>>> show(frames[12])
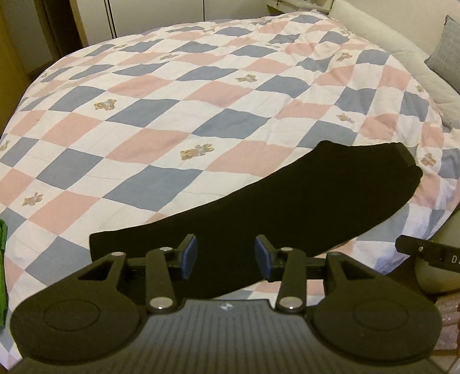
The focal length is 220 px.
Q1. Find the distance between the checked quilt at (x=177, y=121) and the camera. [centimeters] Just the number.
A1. 56.9

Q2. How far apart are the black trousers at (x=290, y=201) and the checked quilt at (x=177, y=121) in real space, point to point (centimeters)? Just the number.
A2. 36.3

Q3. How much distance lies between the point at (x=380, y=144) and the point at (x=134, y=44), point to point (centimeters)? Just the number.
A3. 115.0

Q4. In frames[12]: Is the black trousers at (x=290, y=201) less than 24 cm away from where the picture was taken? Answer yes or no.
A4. no

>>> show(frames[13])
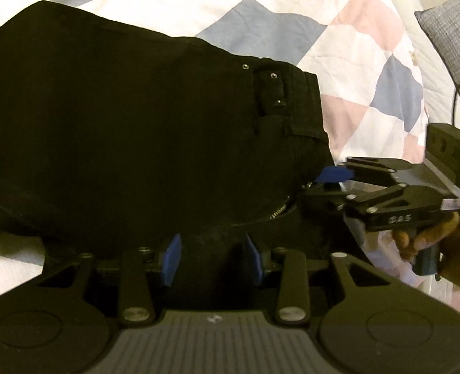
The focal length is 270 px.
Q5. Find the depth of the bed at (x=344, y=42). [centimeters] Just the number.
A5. 29.5

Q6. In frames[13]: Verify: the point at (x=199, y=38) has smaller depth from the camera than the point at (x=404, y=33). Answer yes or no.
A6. yes

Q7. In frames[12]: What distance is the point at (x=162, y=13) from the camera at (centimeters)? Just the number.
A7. 146.1

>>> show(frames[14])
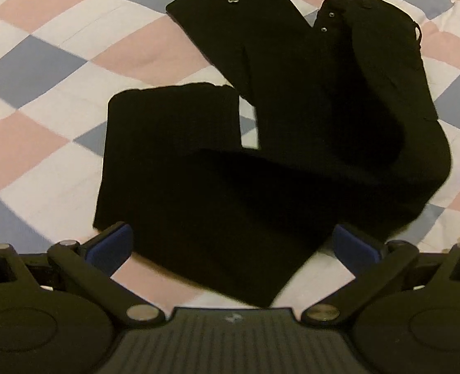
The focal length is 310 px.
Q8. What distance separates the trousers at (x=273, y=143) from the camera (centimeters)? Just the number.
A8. 34.9

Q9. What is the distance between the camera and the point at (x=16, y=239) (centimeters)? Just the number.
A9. 31.3

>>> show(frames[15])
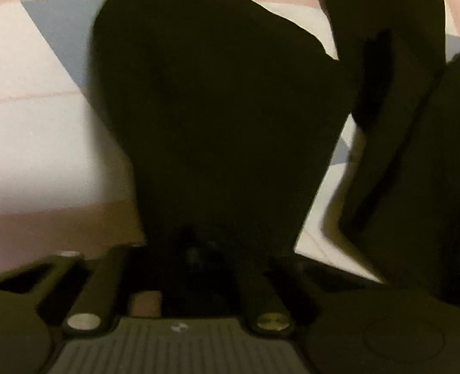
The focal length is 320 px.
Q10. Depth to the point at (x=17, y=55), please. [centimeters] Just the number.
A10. 13.0

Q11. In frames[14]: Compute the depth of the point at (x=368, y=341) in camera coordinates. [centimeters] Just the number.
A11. 5.2

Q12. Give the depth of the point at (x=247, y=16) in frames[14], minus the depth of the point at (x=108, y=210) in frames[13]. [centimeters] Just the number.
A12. 22.8

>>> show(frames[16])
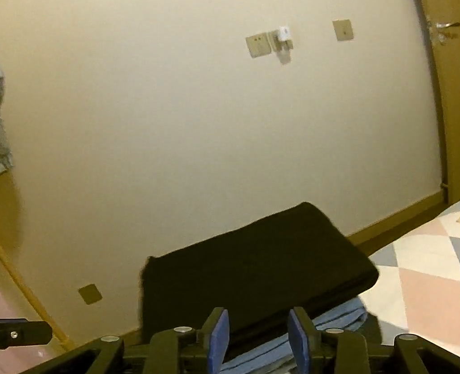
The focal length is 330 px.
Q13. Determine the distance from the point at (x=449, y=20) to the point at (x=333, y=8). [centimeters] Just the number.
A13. 67.1

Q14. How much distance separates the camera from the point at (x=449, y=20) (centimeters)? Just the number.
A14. 133.0

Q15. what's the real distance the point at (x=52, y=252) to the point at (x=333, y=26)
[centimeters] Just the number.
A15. 155.7

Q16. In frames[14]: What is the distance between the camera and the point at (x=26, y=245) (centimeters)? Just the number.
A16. 31.2

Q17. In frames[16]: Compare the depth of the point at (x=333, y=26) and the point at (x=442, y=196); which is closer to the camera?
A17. point at (x=333, y=26)

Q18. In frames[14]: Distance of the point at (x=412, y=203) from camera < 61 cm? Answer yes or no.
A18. yes

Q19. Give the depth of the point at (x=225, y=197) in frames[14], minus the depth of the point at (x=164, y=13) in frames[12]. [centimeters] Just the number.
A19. -117.3

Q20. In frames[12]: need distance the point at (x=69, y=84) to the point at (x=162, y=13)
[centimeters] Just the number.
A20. 135.9

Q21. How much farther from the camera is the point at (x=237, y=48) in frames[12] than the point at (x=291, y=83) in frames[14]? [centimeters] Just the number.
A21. 45.6

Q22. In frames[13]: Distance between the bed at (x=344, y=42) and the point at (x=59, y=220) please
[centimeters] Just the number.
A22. 37.3

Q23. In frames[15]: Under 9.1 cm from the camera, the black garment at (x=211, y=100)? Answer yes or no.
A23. no

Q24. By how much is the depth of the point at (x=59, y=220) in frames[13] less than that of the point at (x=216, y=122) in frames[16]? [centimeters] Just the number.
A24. 118.9

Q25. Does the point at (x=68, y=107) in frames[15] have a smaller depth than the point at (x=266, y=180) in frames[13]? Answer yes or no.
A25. yes

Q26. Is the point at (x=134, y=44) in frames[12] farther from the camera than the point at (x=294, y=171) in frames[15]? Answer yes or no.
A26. yes

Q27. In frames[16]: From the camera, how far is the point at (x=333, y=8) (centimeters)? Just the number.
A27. 131.3

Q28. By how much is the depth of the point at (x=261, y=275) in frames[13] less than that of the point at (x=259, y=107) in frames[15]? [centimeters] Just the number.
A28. 7.3

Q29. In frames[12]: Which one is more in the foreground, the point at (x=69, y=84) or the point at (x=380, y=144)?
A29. point at (x=380, y=144)

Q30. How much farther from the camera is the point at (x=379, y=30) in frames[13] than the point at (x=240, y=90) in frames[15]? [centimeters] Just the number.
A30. 15.1

